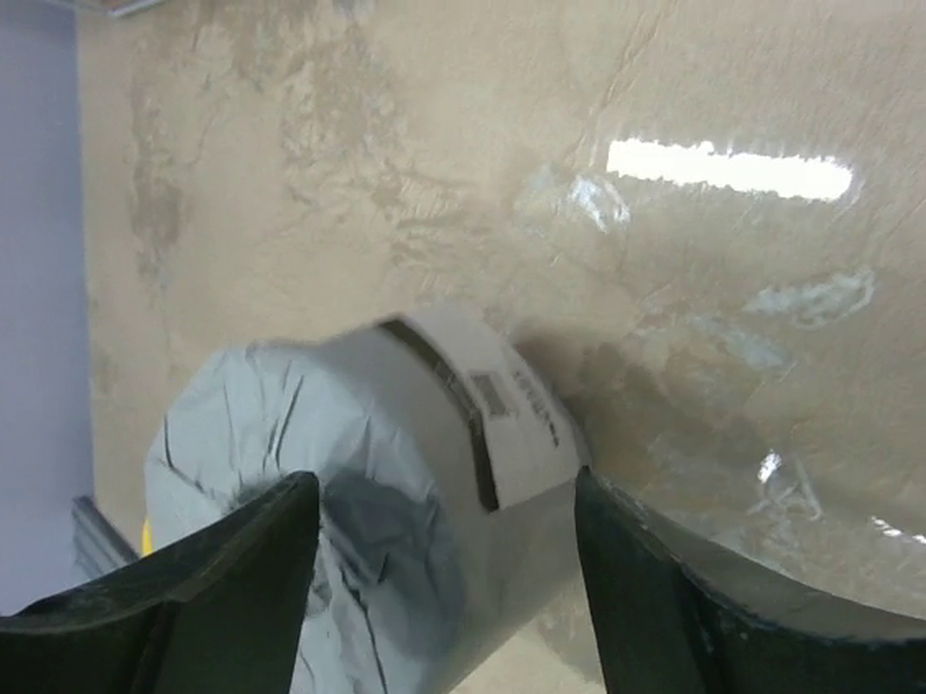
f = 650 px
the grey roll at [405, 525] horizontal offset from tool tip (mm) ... left 9
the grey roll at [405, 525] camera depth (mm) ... 146
